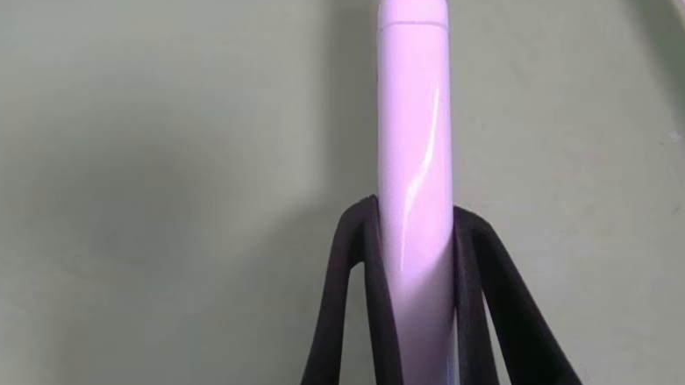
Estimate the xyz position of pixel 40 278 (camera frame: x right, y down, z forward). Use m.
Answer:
(-0.082, 0.024, 0.155)

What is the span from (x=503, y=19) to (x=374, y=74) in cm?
4.2

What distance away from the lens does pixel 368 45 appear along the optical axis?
0.168 m

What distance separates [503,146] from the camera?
0.520 feet

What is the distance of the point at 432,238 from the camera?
0.112 meters

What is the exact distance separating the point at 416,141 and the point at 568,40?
0.078 meters

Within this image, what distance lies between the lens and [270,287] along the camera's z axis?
151 millimetres

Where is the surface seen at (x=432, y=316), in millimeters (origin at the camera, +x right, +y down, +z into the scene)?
(18, 24, 109)

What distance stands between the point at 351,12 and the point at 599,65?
0.242 ft

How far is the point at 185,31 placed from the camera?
0.565ft

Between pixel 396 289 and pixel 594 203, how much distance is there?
0.074 metres

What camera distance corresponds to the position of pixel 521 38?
167mm

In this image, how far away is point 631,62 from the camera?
163 millimetres

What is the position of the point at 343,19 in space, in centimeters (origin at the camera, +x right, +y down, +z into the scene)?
(0.1, -5.0, 17.1)

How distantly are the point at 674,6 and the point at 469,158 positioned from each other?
0.076 m

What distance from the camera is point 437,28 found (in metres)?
0.122

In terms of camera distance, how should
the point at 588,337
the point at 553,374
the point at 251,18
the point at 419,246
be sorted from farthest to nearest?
the point at 251,18, the point at 588,337, the point at 419,246, the point at 553,374

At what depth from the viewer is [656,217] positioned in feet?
0.495

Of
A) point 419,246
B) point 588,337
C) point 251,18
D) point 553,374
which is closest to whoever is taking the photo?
point 553,374

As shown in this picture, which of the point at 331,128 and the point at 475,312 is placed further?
the point at 331,128

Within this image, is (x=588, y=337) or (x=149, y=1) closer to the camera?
(x=588, y=337)

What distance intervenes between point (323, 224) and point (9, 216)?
8.7 cm

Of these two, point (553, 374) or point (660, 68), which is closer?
point (553, 374)
